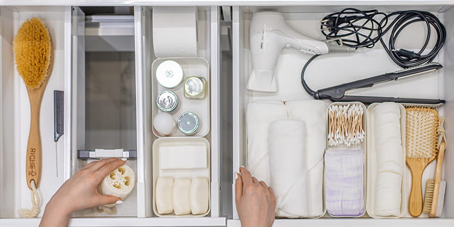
1. The wooden paddle hairbrush seen at 420,150 from the wooden body brush seen at 35,84, distance in cm? Don't use digits.
eighty-one centimetres
2. Give an estimate of the distance between the white plastic tray seen at 374,166 and the folded white towel seen at 312,147. Use cm. Don't use digits.
fourteen centimetres
3. For the spot at pixel 207,0 and the wooden body brush seen at 35,84, whose distance to the camera is larger?
the wooden body brush seen at 35,84
4. i need the depth for the black flat iron
Use cm. Don't use digits.
one hundred thirteen centimetres
5. So how far away from us is the wooden paddle hairbrush in this picture in cm? Don't use digits.
one hundred twelve centimetres
